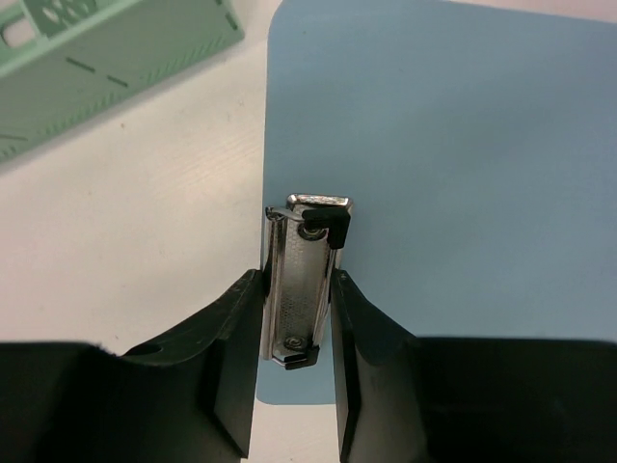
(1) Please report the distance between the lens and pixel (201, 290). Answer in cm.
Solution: 28.2
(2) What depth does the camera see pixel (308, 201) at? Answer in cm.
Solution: 12.9
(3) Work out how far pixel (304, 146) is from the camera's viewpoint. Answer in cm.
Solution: 26.1
